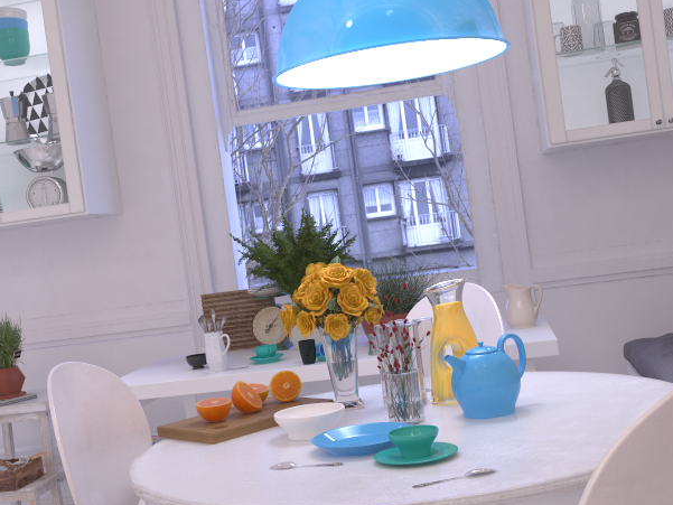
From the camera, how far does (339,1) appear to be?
84.9 inches

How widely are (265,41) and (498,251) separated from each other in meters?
1.36

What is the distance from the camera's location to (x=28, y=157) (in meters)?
3.94

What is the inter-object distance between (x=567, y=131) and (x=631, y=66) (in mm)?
317

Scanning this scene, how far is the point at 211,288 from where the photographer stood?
426 cm

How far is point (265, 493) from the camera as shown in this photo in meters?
1.62

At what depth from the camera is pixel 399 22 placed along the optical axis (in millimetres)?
2109

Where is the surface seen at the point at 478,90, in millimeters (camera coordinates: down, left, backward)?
(-667, -583, -4104)

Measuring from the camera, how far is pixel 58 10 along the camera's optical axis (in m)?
3.91

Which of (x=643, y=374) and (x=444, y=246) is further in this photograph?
(x=444, y=246)

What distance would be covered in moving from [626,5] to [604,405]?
6.83 feet

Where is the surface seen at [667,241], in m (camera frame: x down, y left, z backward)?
(-0.04, -1.31, -3.98)

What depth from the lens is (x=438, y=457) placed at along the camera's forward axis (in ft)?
5.47

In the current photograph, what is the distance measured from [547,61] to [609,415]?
6.73ft

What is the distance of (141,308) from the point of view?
170 inches

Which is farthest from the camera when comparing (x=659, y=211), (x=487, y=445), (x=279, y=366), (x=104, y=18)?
(x=104, y=18)

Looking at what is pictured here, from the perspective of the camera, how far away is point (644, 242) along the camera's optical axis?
4000mm

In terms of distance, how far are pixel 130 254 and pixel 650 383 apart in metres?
2.70

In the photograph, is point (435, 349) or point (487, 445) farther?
point (435, 349)

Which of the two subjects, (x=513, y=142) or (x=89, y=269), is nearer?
(x=513, y=142)

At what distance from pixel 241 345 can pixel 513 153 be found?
4.40 feet

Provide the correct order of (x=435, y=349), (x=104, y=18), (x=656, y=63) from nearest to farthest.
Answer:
1. (x=435, y=349)
2. (x=656, y=63)
3. (x=104, y=18)

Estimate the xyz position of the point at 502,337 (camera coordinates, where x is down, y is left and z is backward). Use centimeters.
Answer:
(18, -34, -206)
